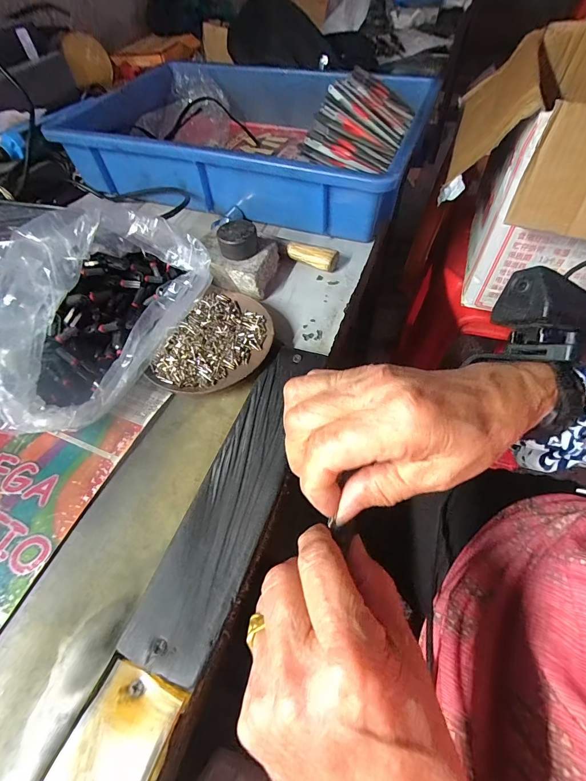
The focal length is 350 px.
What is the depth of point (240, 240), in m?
0.320
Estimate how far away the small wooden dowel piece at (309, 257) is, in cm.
36.6
